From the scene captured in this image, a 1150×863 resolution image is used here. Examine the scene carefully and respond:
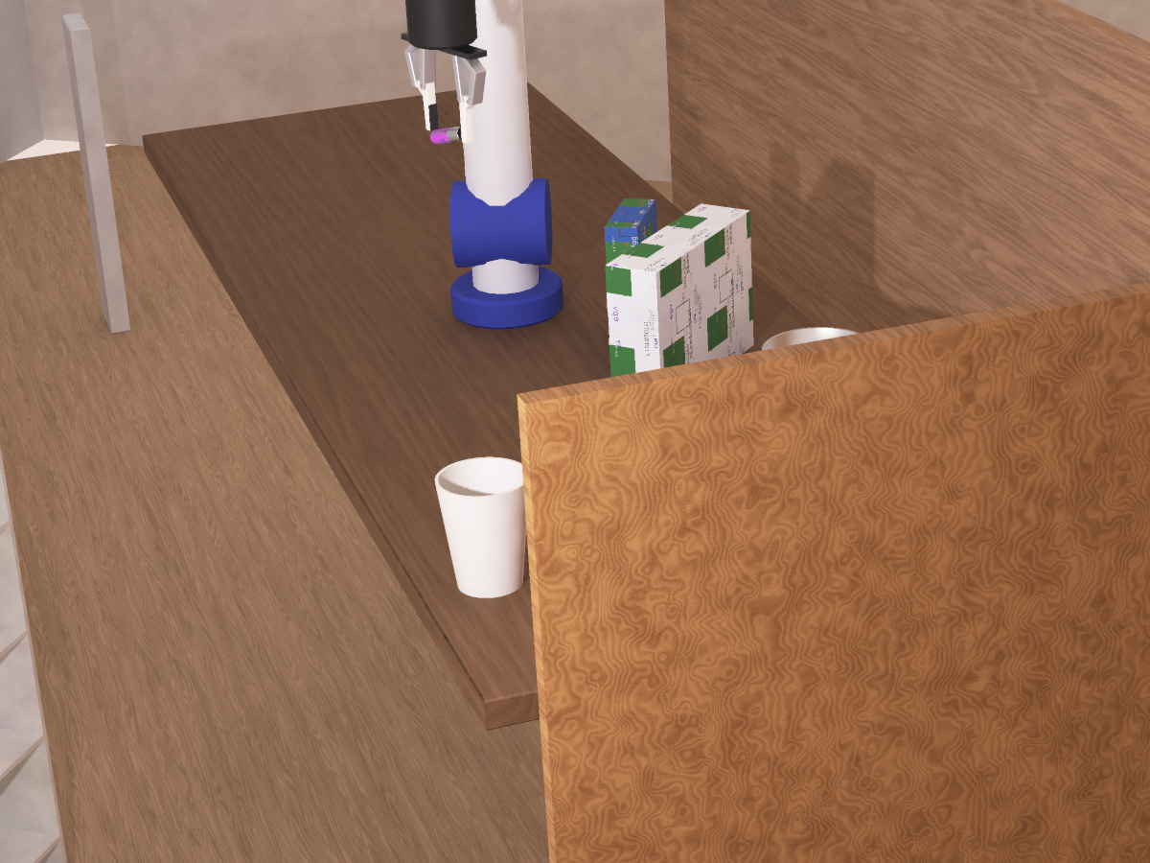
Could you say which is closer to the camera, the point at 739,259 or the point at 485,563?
the point at 485,563

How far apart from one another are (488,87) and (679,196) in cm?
119.7

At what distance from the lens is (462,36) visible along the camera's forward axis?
241.2 cm

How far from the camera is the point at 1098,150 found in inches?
105.78

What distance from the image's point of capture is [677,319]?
269.2 cm

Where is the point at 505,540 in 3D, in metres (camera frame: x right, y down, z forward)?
(-0.063, 0.099, 2.309)

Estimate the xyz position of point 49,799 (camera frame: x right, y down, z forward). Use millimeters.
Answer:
(-696, 487, 3351)

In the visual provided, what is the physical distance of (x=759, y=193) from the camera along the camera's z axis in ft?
12.105

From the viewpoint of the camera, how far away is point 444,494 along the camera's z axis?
2297mm

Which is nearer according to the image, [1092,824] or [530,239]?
[1092,824]

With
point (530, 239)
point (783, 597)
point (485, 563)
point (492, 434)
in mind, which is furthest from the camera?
point (530, 239)

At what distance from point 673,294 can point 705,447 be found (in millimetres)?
824

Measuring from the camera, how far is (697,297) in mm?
2724

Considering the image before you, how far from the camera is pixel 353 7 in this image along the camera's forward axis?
638.7 cm

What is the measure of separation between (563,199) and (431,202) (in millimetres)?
177

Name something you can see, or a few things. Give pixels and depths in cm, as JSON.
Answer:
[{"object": "box", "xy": [682, 293], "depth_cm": 269.4}, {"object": "battery", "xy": [446, 135], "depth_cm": 247.1}]

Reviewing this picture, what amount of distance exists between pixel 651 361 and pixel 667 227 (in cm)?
16.9

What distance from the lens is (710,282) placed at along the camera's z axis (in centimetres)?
274.5
